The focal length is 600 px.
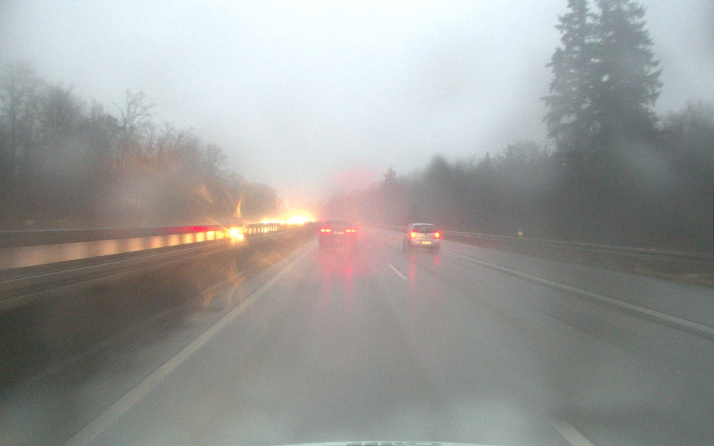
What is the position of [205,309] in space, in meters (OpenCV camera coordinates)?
(-2.91, 1.59, 11.10)

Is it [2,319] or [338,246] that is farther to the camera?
[338,246]

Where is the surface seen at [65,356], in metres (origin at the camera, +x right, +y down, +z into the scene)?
(-3.00, 1.32, 6.07)

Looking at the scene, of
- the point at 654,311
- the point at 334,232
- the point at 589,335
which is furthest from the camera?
the point at 334,232

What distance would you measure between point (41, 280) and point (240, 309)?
381 centimetres

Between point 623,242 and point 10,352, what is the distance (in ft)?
99.4

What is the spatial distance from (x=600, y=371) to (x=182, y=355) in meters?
4.60

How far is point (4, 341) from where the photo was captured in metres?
6.12

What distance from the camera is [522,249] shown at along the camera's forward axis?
33514 millimetres

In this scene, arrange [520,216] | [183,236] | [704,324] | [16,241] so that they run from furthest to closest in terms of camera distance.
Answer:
[520,216]
[183,236]
[704,324]
[16,241]

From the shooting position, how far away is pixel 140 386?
563 cm

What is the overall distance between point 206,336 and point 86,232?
2.74 meters

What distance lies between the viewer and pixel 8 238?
696 centimetres

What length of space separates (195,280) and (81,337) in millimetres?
4775

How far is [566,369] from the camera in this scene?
6527 millimetres

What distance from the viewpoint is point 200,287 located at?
37.7 feet

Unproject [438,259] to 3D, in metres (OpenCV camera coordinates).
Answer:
(3.75, 1.87, 29.65)

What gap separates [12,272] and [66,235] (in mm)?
1146

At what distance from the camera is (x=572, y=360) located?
266 inches

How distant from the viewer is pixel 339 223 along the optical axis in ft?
89.9

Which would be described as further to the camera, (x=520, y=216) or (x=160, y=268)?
(x=520, y=216)

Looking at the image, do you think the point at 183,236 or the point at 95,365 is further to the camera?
the point at 183,236

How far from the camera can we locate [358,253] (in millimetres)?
27462
